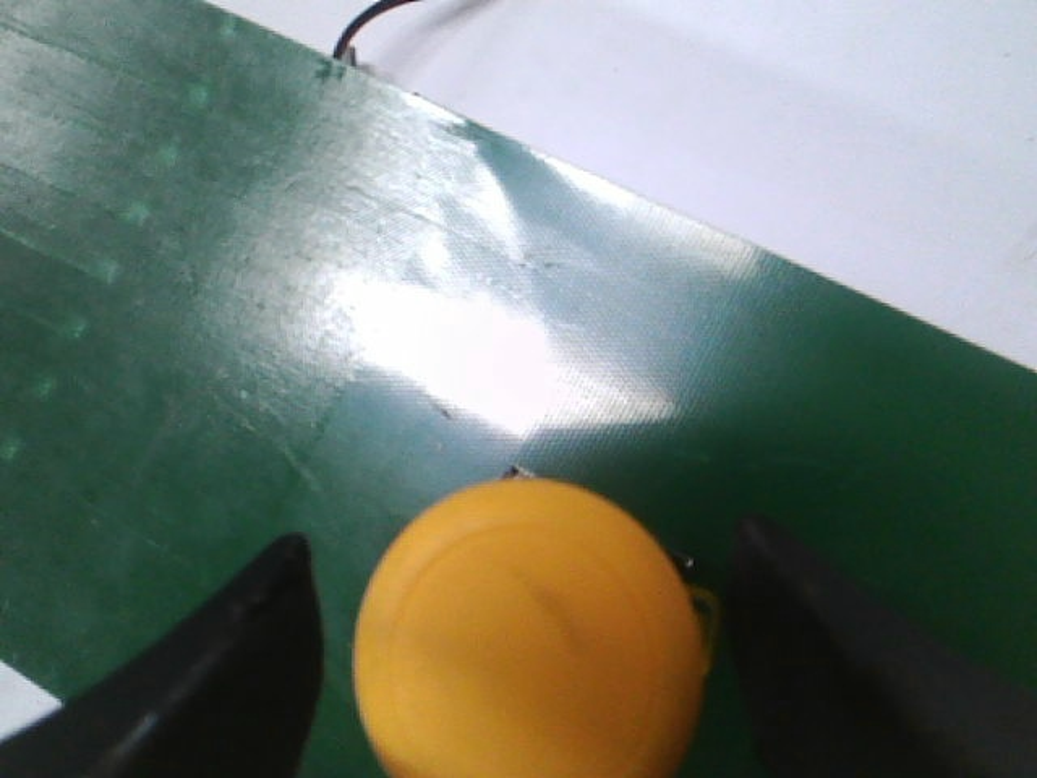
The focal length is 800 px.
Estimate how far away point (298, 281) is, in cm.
17.1
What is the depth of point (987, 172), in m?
0.226
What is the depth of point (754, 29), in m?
0.240
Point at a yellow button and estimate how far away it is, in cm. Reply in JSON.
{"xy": [527, 647], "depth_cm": 8.7}
